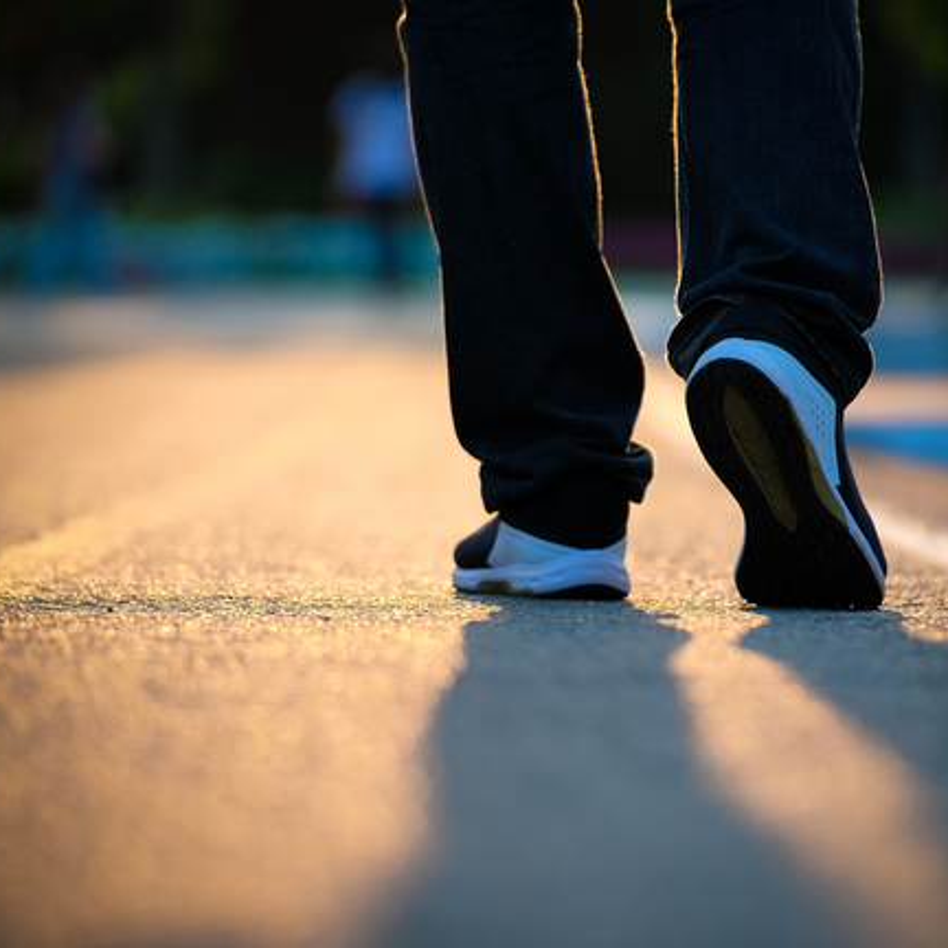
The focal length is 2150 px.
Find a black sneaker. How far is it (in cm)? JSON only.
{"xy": [784, 479], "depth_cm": 182.5}
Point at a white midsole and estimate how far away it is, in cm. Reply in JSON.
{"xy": [551, 573], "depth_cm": 195.5}
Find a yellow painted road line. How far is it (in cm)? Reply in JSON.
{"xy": [163, 505], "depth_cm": 263.6}
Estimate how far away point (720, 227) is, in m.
1.897
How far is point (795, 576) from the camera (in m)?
1.868
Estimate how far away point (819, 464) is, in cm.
181.5
